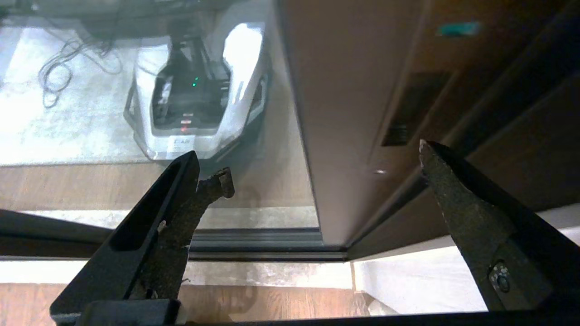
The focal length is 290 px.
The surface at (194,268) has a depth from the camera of 1201 millimetres.
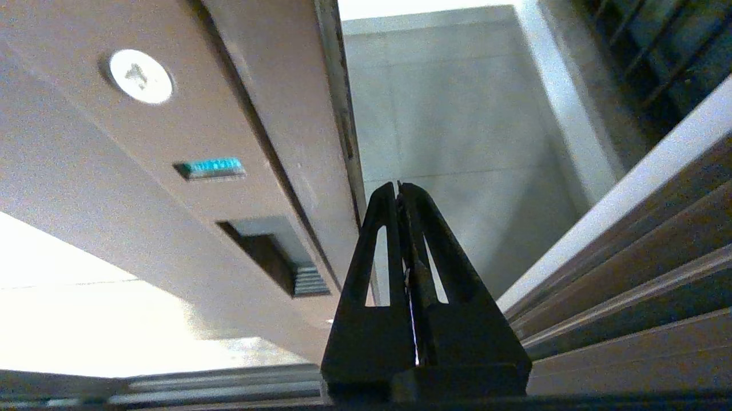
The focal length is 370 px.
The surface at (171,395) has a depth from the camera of 1095 millimetres.
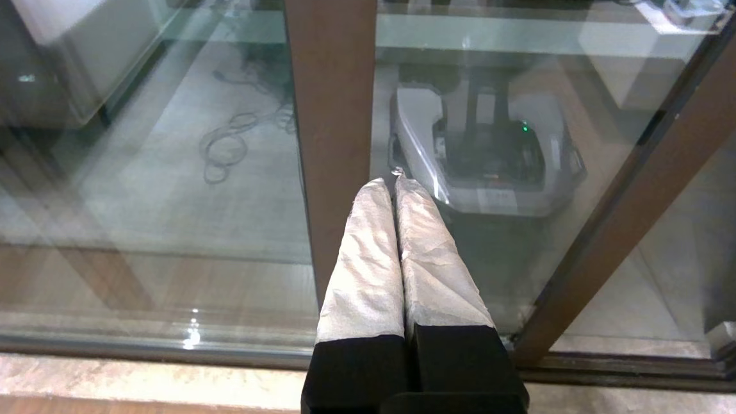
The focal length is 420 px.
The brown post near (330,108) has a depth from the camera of 214 millimetres.
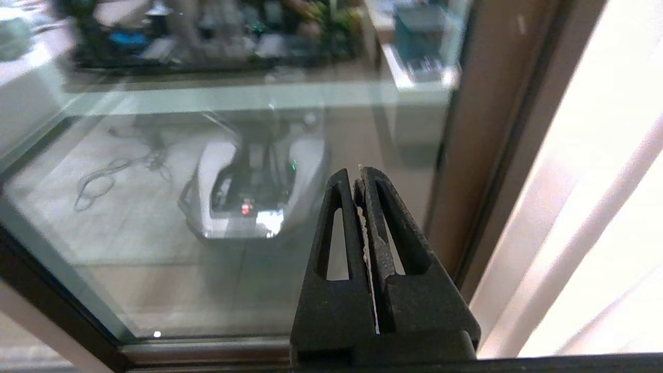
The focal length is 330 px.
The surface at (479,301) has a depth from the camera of 746 millimetres.
